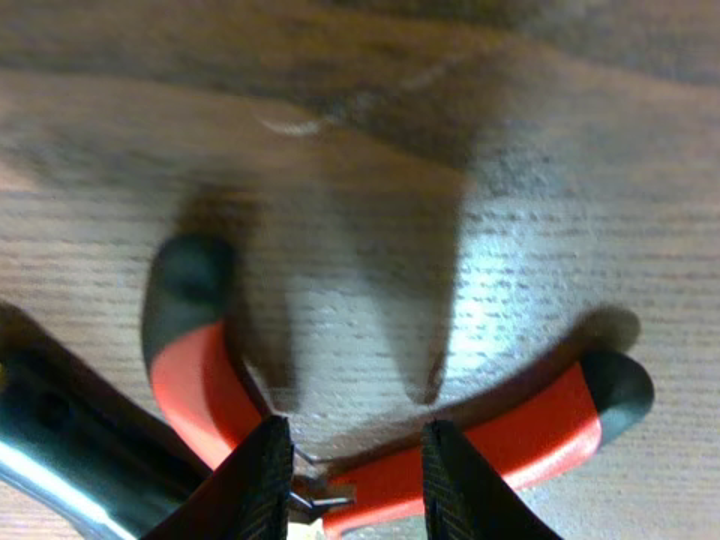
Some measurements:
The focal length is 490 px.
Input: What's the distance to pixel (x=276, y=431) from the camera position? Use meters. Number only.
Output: 0.085
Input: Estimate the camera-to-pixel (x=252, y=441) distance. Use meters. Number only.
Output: 0.079
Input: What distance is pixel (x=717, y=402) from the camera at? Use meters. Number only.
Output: 0.099
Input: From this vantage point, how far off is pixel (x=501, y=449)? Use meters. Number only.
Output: 0.096
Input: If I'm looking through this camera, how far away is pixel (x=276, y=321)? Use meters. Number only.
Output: 0.084
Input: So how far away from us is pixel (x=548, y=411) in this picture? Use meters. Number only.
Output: 0.091
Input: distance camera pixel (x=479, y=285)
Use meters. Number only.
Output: 0.078
